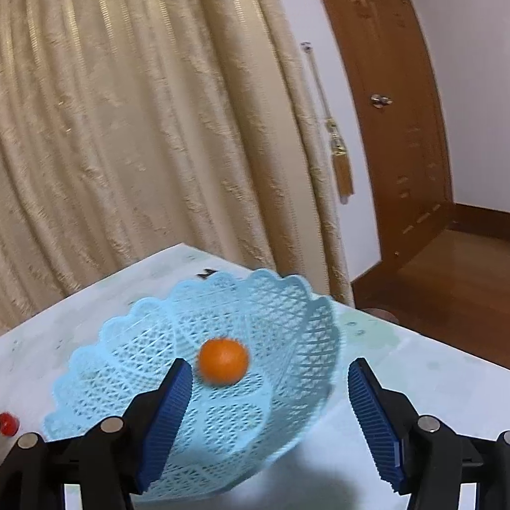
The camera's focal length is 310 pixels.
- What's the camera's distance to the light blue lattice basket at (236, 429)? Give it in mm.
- It's about 187 millimeters away.
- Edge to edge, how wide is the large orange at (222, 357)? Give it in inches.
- Something like 1.4 inches.
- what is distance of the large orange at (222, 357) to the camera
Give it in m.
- Looks like 0.208 meters.
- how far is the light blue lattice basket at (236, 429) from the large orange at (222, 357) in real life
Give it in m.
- Estimated: 0.051 meters.
